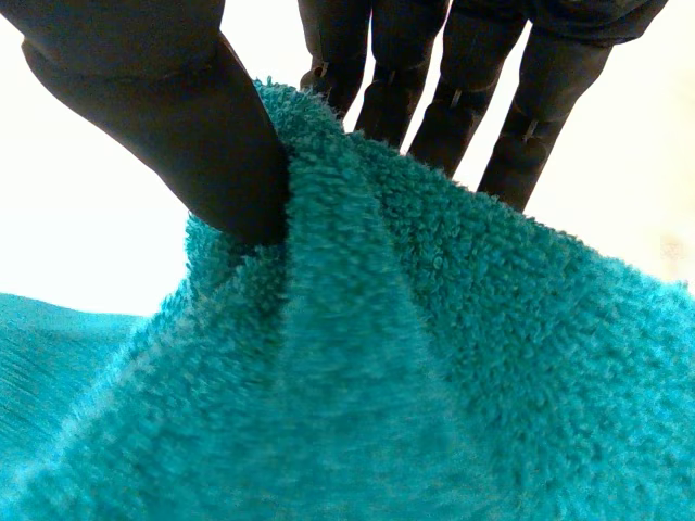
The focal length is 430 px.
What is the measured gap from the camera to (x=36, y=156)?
403 millimetres

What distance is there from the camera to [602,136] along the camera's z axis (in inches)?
19.32

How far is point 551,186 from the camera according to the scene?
0.53m

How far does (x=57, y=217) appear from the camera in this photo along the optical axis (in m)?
0.40

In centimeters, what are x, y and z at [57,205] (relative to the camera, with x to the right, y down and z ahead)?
(-27.2, -4.9, 40.2)

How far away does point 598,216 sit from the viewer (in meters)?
0.50

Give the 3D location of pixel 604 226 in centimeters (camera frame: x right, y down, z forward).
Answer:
(30.3, -3.6, 49.4)

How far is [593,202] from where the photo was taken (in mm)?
501

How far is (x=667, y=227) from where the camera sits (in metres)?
0.45

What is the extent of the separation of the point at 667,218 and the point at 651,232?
0.02 meters

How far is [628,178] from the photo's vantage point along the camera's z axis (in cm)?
47.6

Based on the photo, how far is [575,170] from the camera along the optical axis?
513 mm

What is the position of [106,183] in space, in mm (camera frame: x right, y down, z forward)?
(-223, -69, 400)
